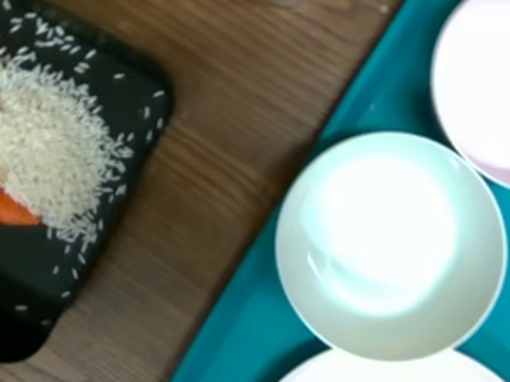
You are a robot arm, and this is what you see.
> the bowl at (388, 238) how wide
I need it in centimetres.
Approximately 12 centimetres.
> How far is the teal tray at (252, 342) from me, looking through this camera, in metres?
I'd estimate 0.34 metres.
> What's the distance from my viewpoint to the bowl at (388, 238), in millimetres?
Approximately 329 millimetres.
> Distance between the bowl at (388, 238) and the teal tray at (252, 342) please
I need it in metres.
It comes to 0.10 metres.
